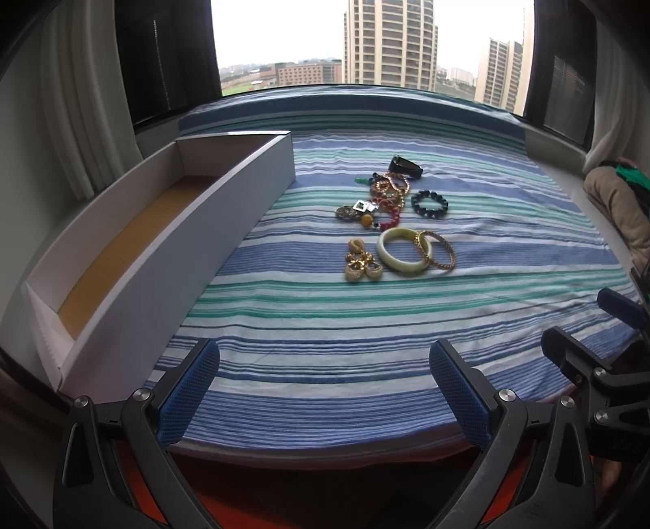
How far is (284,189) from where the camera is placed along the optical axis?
0.426m

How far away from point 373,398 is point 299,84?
89.9 centimetres

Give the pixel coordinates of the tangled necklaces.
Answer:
[384, 200]

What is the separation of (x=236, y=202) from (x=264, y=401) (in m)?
0.239

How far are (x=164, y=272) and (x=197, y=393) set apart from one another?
180mm

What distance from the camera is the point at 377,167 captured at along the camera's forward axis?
48.4cm

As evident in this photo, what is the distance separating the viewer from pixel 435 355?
9.9 cm

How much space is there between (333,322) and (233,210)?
0.188 m

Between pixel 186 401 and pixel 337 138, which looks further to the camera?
pixel 337 138

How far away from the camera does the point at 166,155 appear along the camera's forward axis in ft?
1.397

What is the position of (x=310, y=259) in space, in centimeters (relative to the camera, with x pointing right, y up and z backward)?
(-1.5, 1.1, -31.6)

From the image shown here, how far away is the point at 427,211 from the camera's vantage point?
37.2 cm

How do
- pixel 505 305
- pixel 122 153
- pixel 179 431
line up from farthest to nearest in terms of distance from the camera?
pixel 122 153, pixel 505 305, pixel 179 431

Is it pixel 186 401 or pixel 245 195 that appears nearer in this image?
pixel 186 401

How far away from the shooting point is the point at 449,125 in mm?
629

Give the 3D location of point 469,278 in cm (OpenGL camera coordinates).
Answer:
(19.0, -1.2, -28.6)

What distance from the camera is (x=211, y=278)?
29.5cm

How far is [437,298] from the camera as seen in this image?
0.269 meters
